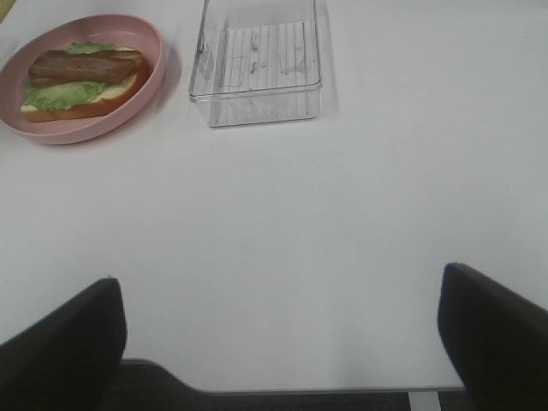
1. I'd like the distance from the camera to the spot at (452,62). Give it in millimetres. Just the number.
461
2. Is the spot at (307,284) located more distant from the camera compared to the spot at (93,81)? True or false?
False
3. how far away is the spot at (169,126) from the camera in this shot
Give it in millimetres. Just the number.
463
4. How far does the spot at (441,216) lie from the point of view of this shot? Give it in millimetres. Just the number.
359
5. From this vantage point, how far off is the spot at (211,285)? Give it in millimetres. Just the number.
352
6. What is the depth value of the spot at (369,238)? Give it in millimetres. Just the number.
356
